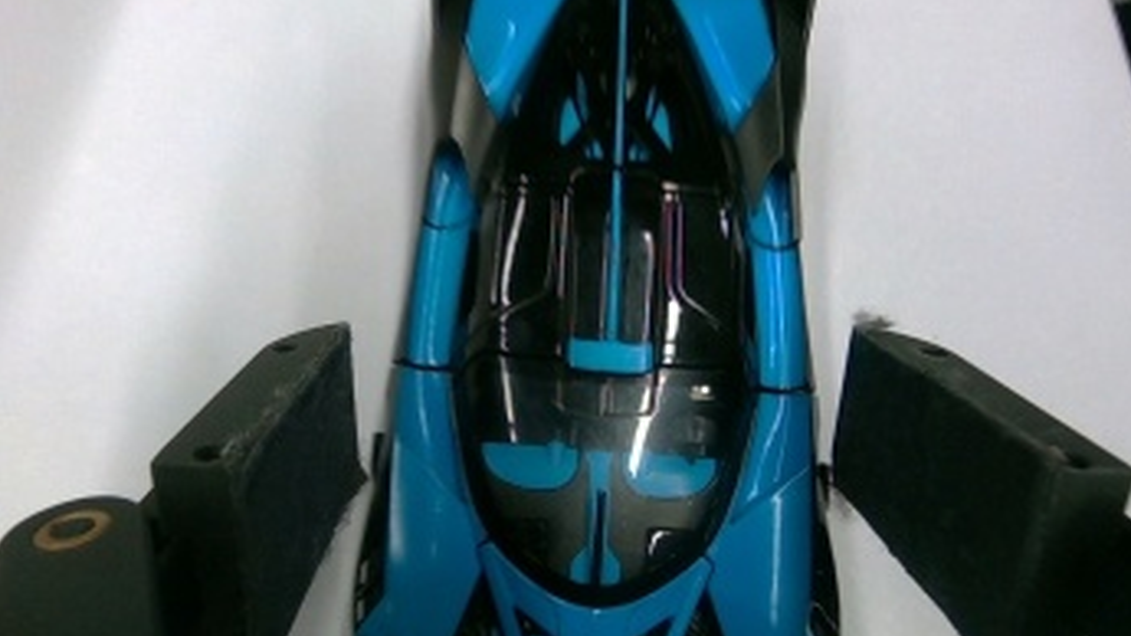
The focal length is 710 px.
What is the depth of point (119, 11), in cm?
16.2
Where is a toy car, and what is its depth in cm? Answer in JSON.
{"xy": [595, 575], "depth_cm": 9.9}
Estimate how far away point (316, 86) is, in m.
0.15
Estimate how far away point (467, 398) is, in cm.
10.6
